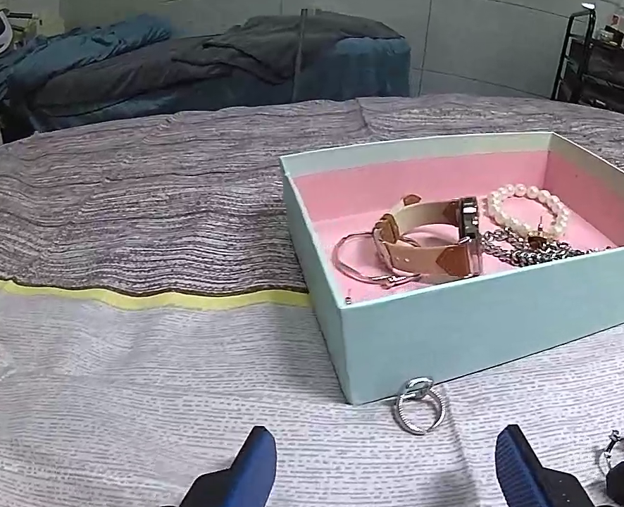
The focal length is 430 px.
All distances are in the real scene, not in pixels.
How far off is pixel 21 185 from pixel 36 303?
8.82 inches

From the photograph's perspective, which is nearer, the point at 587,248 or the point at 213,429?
the point at 213,429

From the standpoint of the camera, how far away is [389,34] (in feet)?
3.713

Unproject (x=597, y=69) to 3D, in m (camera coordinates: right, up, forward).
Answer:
(0.554, 0.407, 0.689)

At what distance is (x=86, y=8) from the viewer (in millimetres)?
2017

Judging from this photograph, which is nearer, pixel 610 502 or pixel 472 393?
pixel 610 502

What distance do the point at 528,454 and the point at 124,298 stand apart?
204 mm

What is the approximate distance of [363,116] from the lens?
44.6 cm

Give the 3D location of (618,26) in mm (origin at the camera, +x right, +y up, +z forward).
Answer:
(617, 531, 669)

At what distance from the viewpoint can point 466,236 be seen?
0.196m

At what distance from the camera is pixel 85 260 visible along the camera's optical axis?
25.3cm

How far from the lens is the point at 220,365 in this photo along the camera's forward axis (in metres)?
0.176

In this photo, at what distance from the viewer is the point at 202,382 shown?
0.166 meters

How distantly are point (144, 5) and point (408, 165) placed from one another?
2.198m

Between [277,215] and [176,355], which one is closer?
[176,355]

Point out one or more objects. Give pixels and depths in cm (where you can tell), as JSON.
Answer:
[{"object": "pearl bracelet", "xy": [525, 205]}, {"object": "mint box", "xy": [525, 315], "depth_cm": 14.9}, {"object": "tan-strap watch", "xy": [427, 241]}]

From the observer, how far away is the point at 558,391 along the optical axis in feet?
0.478

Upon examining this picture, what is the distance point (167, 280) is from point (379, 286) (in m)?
0.115
